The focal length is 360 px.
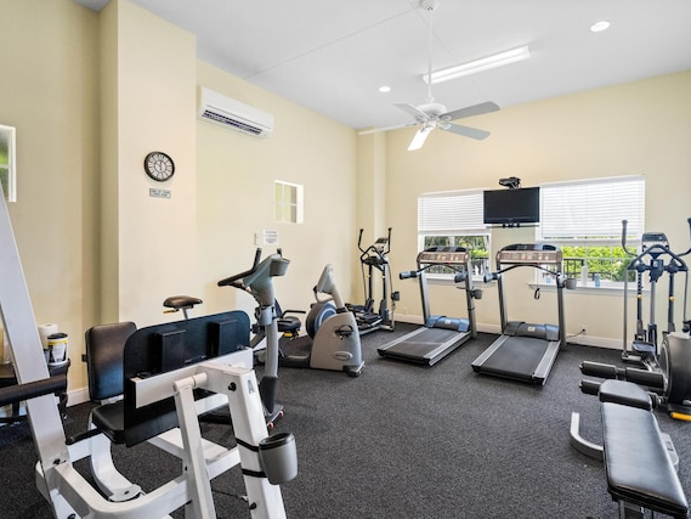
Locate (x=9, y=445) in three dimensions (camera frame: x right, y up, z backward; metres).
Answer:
(-2.31, -1.28, -2.48)

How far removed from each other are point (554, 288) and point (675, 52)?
3.01 meters

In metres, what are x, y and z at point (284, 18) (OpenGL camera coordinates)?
(-0.57, 2.25, -3.37)

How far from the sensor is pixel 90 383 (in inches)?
76.6

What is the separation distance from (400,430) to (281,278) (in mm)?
2972

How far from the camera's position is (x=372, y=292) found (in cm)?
615

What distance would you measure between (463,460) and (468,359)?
7.22 ft

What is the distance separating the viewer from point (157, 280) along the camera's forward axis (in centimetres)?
339

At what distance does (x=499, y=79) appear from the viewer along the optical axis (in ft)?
15.0

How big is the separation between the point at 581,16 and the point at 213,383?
168 inches

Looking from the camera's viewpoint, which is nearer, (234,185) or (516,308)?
(234,185)

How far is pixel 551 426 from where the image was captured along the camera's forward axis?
9.03 feet

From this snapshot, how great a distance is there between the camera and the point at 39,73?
295cm

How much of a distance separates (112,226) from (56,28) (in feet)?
5.57

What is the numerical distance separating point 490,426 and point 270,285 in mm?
2013

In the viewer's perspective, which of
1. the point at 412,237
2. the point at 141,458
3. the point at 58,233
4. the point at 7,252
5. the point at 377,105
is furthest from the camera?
the point at 412,237

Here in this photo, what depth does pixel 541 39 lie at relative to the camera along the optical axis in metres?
3.68

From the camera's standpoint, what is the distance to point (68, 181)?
3.12 meters

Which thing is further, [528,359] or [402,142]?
[402,142]

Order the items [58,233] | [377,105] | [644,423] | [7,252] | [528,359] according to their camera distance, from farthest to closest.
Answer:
1. [377,105]
2. [528,359]
3. [58,233]
4. [644,423]
5. [7,252]

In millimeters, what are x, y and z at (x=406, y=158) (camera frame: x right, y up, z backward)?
(1087, 1801, -6444)

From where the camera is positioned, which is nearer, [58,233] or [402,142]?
[58,233]

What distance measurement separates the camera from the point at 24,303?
4.39 feet
